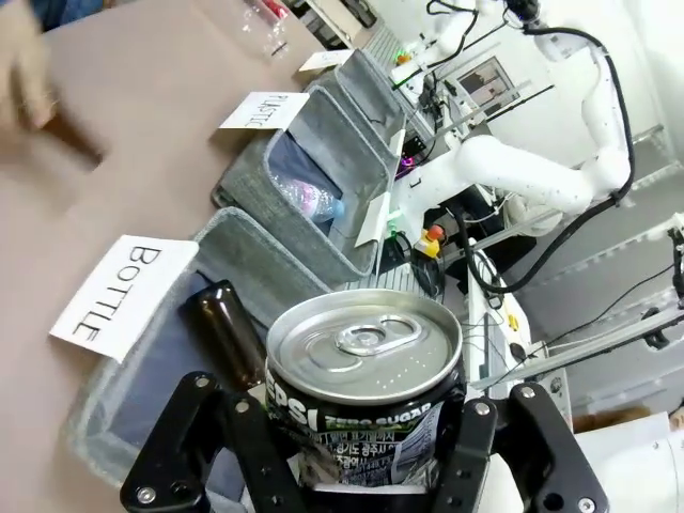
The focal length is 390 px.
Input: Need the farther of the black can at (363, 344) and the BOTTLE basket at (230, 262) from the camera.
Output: The BOTTLE basket.
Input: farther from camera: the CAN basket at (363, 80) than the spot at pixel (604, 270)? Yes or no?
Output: No.
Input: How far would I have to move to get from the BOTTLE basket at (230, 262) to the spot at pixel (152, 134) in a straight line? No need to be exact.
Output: ~20 centimeters.
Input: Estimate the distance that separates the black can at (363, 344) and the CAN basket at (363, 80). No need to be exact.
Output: ~94 centimeters.
